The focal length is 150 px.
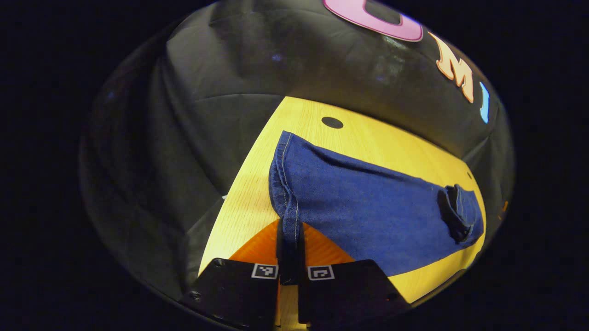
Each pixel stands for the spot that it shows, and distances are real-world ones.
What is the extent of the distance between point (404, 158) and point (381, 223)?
0.211m

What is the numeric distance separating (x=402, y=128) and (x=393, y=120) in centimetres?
5.7

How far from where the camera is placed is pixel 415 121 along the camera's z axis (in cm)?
35.0

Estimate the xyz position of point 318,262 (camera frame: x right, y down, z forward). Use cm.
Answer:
(1.5, 6.9, 7.6)

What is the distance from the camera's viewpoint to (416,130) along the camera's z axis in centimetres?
37.9

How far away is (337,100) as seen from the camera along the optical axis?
38.0 cm

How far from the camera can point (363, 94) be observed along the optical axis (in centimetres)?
34.0

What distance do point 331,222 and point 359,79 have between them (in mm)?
396

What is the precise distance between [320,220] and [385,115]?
43.8 centimetres

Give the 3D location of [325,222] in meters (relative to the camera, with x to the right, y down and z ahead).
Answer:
(0.033, 0.066, 0.144)

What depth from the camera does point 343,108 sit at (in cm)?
40.2

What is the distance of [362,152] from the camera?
254mm

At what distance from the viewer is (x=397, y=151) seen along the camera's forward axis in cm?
28.8

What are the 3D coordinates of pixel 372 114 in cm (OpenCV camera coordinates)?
(25.1, -19.6, 39.4)

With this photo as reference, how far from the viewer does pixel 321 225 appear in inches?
5.56

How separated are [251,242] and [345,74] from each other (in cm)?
43.2

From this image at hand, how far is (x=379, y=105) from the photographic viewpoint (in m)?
0.355
